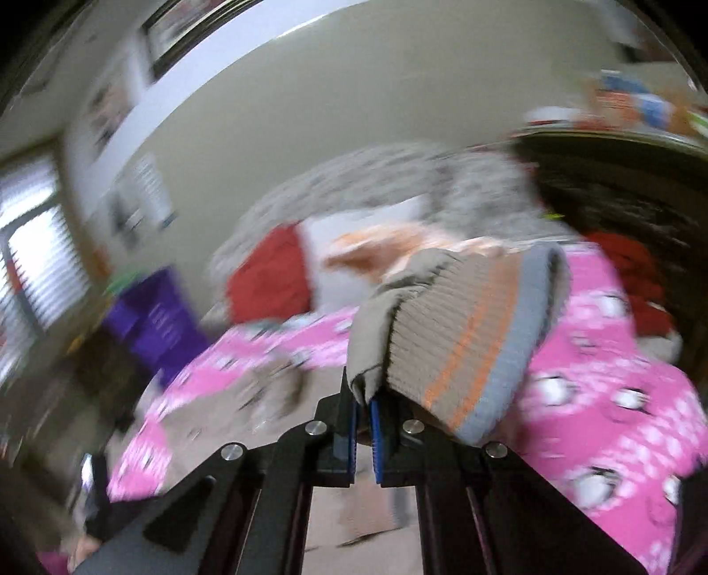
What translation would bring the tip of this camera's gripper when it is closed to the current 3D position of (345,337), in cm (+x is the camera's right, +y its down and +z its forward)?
(-2.4, 2.4, 33.6)

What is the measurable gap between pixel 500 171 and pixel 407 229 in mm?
408

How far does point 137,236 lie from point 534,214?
2260 millimetres

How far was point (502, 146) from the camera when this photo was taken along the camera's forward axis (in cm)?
87.4

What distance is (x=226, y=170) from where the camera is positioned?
1.13 m

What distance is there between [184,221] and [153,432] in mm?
1297

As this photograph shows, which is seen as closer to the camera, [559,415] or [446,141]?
[559,415]

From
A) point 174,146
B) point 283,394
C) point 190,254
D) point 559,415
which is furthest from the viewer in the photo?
point 190,254

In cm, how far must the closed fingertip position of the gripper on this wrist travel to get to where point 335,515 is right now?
21.2

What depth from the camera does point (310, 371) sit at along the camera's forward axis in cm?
39.2

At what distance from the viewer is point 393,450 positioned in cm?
7.3

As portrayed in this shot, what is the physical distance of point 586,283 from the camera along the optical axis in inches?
12.81

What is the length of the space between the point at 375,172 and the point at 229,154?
2.649 ft

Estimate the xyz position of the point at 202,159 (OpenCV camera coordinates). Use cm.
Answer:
(-82.5, -75.3, 111.8)

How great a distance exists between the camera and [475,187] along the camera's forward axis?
744 mm

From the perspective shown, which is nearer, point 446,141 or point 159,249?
point 446,141

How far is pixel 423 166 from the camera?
2.527 feet

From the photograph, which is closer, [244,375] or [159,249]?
[244,375]

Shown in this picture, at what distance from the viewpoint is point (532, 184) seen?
750 millimetres

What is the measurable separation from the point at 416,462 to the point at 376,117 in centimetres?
118.4

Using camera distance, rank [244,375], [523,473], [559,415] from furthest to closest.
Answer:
[244,375] → [559,415] → [523,473]

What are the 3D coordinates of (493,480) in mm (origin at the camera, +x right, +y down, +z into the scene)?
(36, 48, 55)

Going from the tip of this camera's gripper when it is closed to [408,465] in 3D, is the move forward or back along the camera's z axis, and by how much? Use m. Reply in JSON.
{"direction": "back", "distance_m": 0.063}

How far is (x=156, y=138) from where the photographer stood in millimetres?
1068

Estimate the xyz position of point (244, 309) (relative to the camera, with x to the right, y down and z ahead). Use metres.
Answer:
(-0.401, 0.025, 0.892)

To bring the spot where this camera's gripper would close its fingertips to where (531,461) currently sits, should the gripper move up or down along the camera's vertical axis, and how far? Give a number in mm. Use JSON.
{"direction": "down", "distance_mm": 127}

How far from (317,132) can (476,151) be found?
66.0cm
